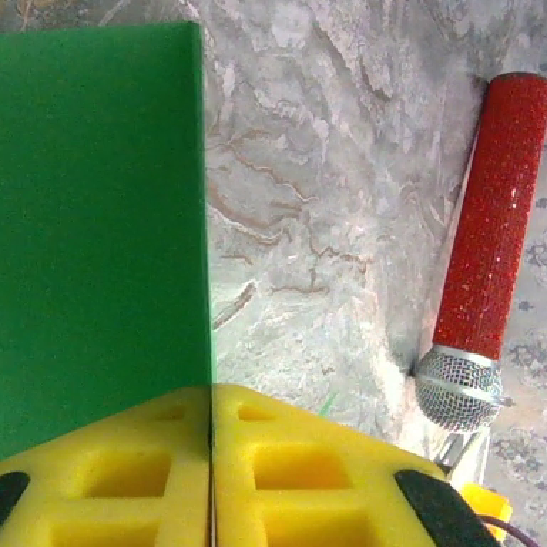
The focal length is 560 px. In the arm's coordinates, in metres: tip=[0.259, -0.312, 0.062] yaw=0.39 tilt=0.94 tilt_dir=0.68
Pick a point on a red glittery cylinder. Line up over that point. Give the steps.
Red glittery cylinder: pixel (486, 254)
Going straight down, the gripper lands at: (71, 354)
Offset right in the image: about 0.298 m
Offset up in the image: about -0.049 m, after correcting for the viewing angle (in raw pixels, the point is above the landing spot)
Image right, in the arm's axes = (cos(yaw), sin(yaw)) = (cos(0.39), sin(0.39)) = (0.925, 0.380)
Image up, in the arm's axes = (-sin(yaw), cos(yaw)) = (-0.380, 0.925)
Move = offset right * image right + offset up * image up = 0.298 * (0.925, 0.380) + (-0.049) * (-0.380, 0.925) = (0.294, 0.068) m
New position = tip + move = (0.259, -0.312) + (0.294, 0.068) = (0.553, -0.244) m
Distance to move = sqrt(0.294^2 + 0.068^2) = 0.302 m
Lined up before moving (within 0.02 m)? 0.302 >= 0.02, so no
